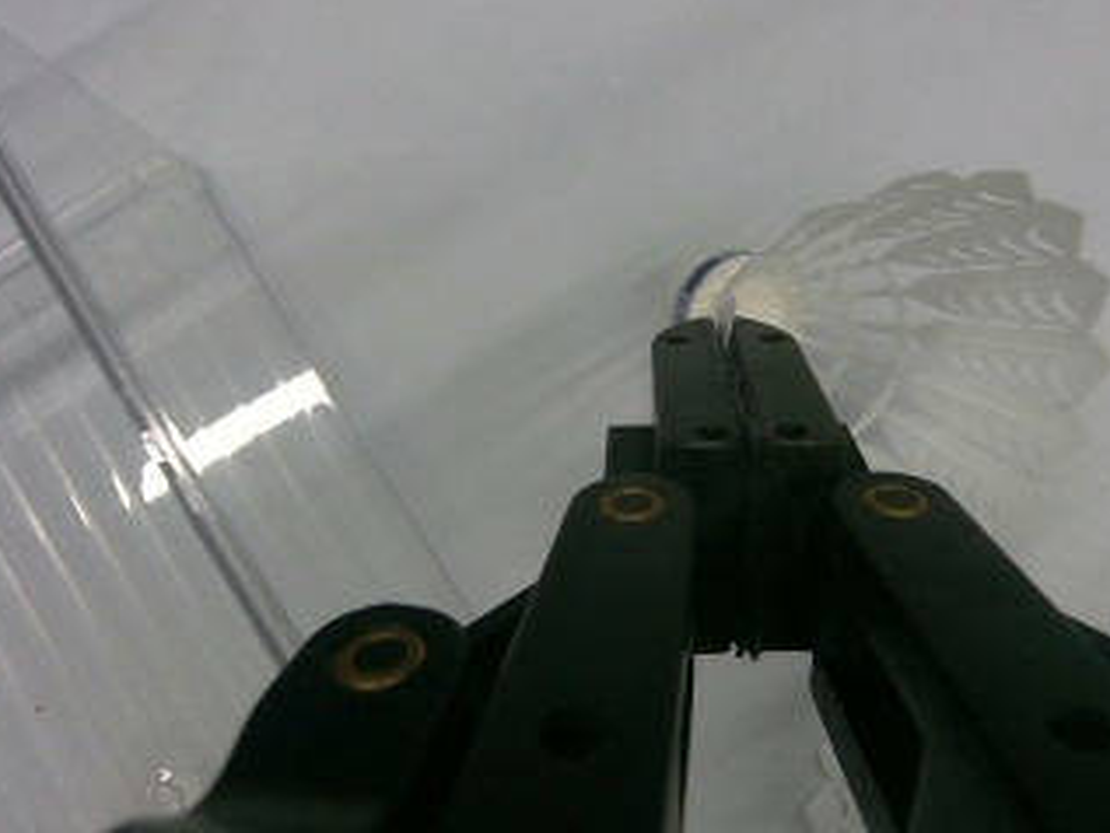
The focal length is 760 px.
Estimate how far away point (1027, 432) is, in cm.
16.9
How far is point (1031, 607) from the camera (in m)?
0.063
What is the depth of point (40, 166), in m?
0.181
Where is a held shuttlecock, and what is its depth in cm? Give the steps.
Location: (905, 316)
Edge pixels: (820, 207), (1080, 421)
Size in pixels = sqrt((1080 - 820)^2 + (421 - 207)^2) = 337 px
Physical size: about 7.5 cm
Distance from the camera = focal length * physical size / size in pixels = 760 * 7.5 / 337 = 16.9 cm
